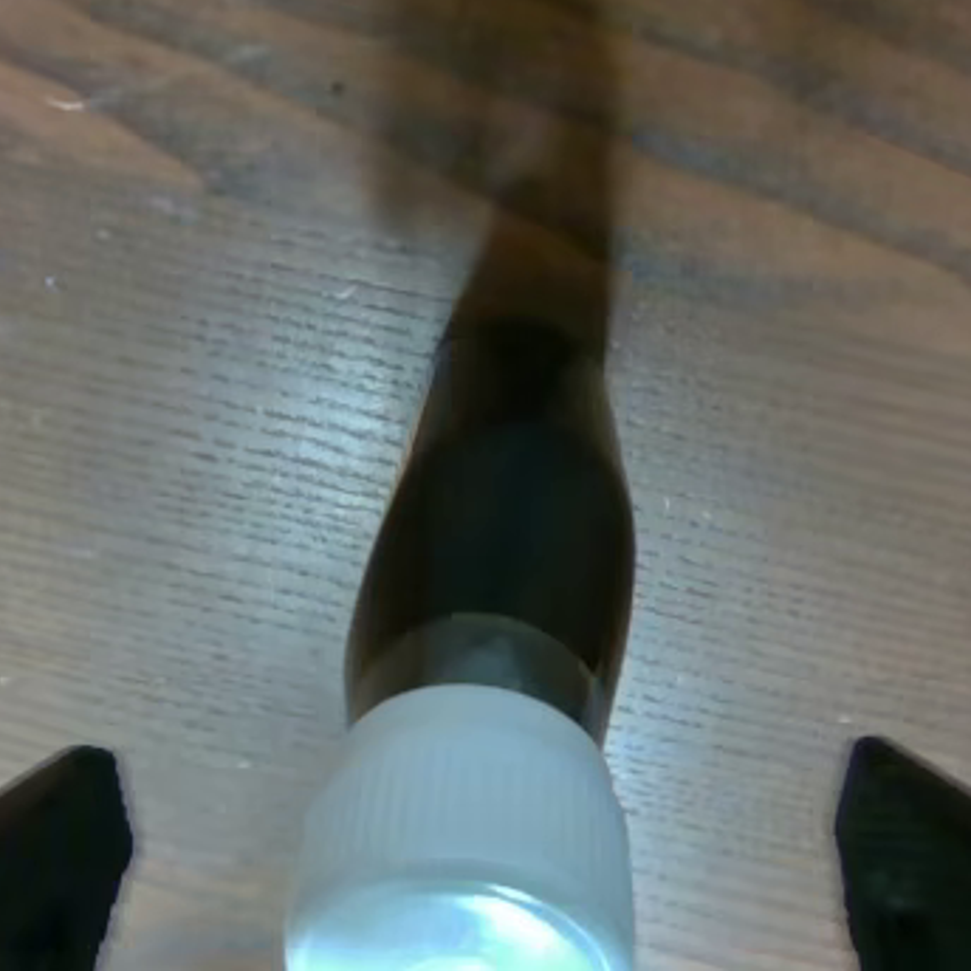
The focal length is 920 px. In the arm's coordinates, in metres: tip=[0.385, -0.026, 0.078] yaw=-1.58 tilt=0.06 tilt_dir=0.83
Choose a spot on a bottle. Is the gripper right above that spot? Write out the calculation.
Bottle: at (461, 876)
Spot straight below the gripper: (476, 455)
Gap right in the image ≈ 0.002 m
Gap up in the image ≈ 0.014 m (measured parallel to the ground, though from here the point appears below the landing spot)
Image right, in the arm's axes = (cos(yaw), sin(yaw)) = (cos(-1.58), sin(-1.58)) = (-0.009, -1.000)
Image up, in the arm's axes = (-sin(yaw), cos(yaw)) = (1.000, -0.009)
Move = gap right × image right + gap up × image up = 0.002 × (-0.009, -1.000) + 0.014 × (1.000, -0.009) = (0.014, -0.002) m
Target = tip + move = (0.385, -0.026) + (0.014, -0.002) = (0.399, -0.028) m
Distance to move = √(0.014² + (-0.002)²) = 0.014 m
Lined up (within 0.02 m)? 0.014 < 0.02, so yes
